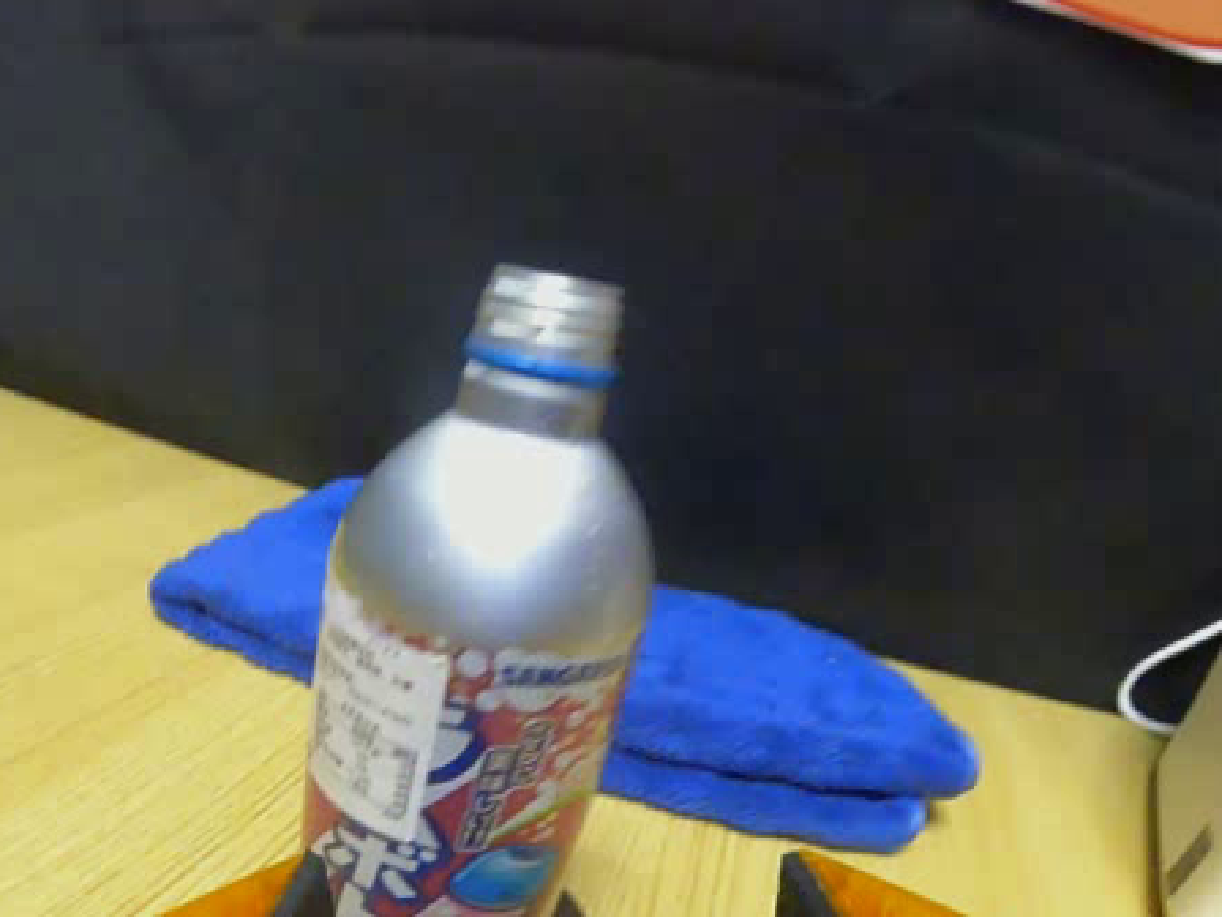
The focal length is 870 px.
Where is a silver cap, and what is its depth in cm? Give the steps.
Location: (544, 334)
Endpoints: (478, 312), (618, 336)
Span in pixels = √((618 - 478)² + (336 - 312)²) = 142 px
True span ≈ 2.2 cm
Distance = focal length × true span / span in pixels = 870 × 2.2 / 142 = 13.5 cm
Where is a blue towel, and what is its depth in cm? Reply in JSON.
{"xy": [786, 743], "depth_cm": 29.9}
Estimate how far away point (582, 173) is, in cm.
37.5
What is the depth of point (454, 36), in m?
0.365
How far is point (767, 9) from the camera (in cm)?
30.6
